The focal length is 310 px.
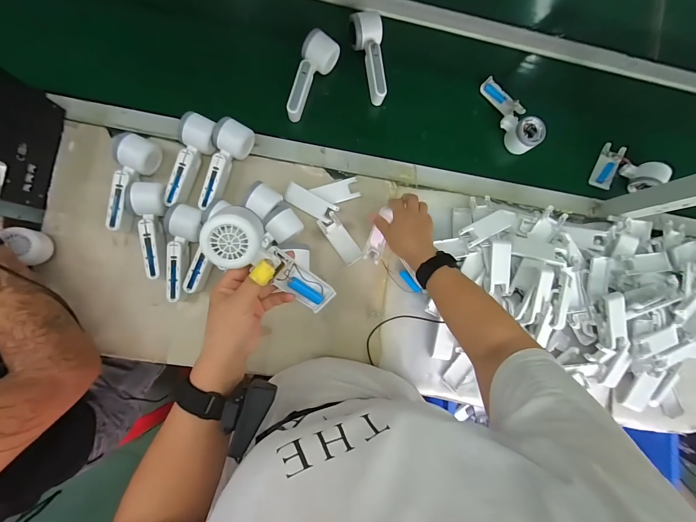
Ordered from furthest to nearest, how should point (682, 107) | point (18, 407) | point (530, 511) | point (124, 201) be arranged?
point (682, 107) > point (124, 201) > point (18, 407) > point (530, 511)

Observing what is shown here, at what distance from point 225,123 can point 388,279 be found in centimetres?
40.2

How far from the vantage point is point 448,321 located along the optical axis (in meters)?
0.44

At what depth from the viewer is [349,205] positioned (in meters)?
0.60

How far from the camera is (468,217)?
60.1 centimetres

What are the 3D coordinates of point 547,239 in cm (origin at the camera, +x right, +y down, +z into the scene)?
(37.2, -4.1, 57.8)

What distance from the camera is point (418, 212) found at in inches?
21.10

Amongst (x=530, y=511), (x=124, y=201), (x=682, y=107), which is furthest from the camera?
(x=682, y=107)

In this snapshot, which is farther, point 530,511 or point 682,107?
point 682,107

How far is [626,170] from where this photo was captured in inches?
24.58

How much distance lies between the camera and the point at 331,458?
0.23 meters

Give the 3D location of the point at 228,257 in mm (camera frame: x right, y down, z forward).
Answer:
(-122, -4, 317)

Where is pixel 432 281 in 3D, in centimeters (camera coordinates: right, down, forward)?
(12.7, 3.0, 46.7)

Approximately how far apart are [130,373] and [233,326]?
1.720ft

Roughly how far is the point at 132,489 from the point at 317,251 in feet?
1.34

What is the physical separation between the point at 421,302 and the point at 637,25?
2.577 feet

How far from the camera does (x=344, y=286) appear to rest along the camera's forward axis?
1.958 feet

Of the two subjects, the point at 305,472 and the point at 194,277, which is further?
the point at 194,277

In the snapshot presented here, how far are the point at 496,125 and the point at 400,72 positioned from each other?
0.761 ft

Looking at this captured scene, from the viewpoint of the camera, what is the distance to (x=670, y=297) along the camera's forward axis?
0.56 metres

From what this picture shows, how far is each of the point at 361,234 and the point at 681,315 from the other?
1.993ft

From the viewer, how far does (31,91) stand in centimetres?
48.4

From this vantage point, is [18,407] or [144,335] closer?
[18,407]
